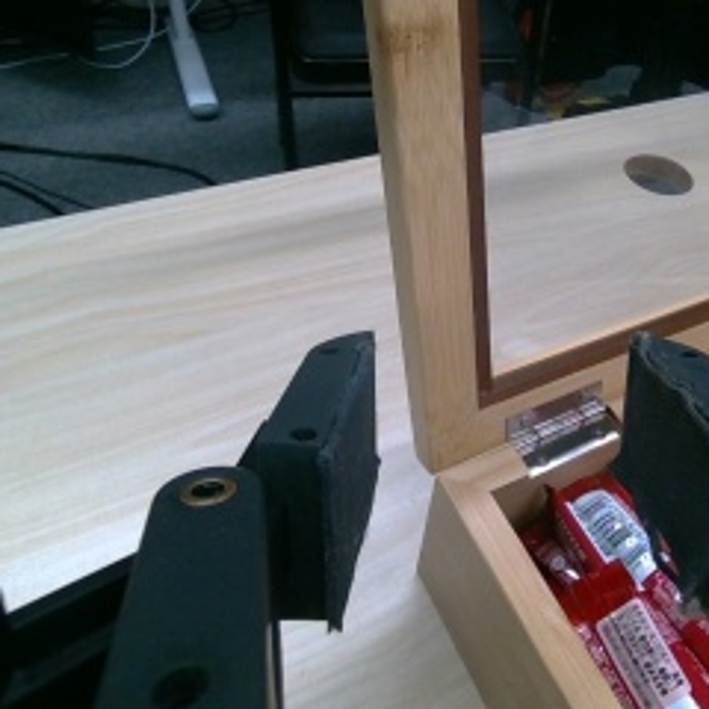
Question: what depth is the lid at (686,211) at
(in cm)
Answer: 21.4 cm.

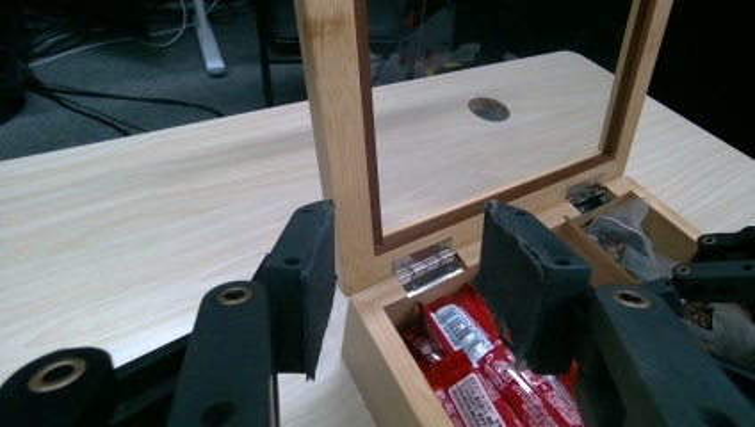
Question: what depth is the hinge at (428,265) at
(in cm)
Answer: 20.6 cm.

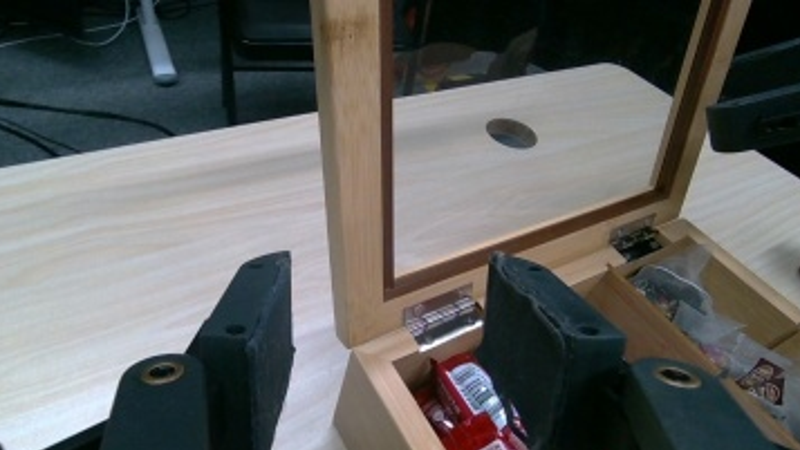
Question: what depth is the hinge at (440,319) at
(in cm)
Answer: 21.7 cm.

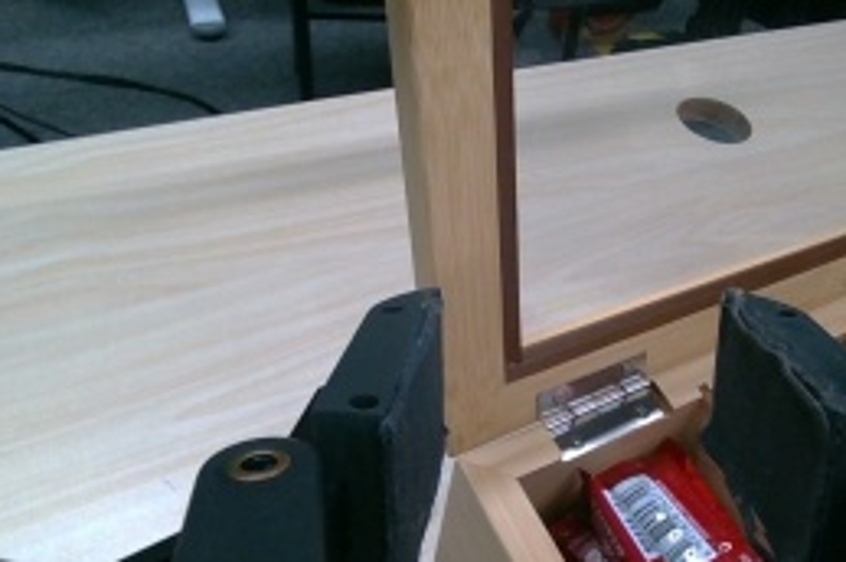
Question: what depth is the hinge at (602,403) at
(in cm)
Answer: 20.6 cm.

